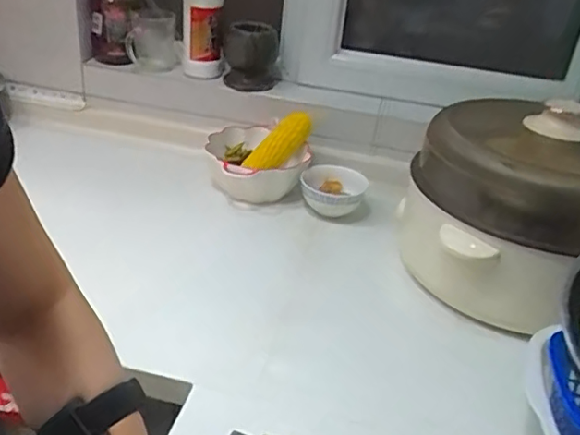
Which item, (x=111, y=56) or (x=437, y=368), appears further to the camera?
(x=111, y=56)

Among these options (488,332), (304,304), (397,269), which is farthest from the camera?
(304,304)

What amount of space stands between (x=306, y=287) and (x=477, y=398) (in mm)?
311

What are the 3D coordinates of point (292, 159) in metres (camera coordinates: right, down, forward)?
(0.004, -0.098, 0.967)

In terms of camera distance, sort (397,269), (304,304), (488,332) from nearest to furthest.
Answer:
(488,332)
(397,269)
(304,304)

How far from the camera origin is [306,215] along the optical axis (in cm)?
96.2

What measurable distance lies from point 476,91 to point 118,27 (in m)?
0.636

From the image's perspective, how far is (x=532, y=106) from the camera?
782 millimetres

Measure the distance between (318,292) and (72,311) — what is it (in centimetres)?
60.0

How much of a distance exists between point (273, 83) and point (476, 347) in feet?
1.854

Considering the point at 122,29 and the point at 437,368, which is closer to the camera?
the point at 437,368

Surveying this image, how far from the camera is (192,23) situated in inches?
38.96

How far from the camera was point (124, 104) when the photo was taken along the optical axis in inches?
42.65

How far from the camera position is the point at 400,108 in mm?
1013

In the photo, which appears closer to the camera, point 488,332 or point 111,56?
point 488,332

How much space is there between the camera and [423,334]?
81.8 cm

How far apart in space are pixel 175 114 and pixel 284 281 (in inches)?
14.67

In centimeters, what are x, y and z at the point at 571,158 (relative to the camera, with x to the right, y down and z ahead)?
(32.6, -6.8, 66.5)

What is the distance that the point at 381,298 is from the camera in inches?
34.09

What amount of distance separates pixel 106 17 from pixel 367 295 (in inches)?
26.70

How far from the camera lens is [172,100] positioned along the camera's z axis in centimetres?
107.4

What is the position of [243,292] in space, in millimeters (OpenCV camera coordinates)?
(-82, 132, 1000)

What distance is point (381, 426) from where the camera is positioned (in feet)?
2.877
